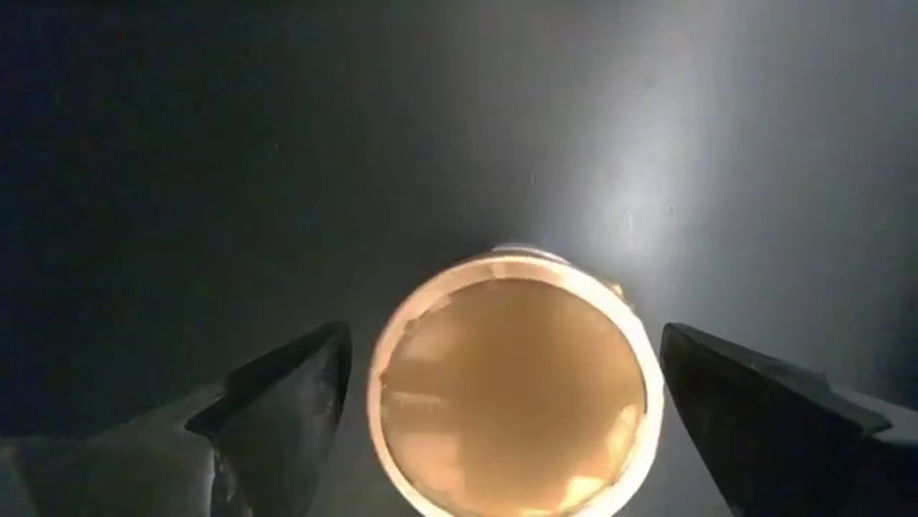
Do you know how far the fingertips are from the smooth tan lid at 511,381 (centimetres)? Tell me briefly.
Right now, the smooth tan lid at 511,381 is 1.5 centimeters from the gripper tips.
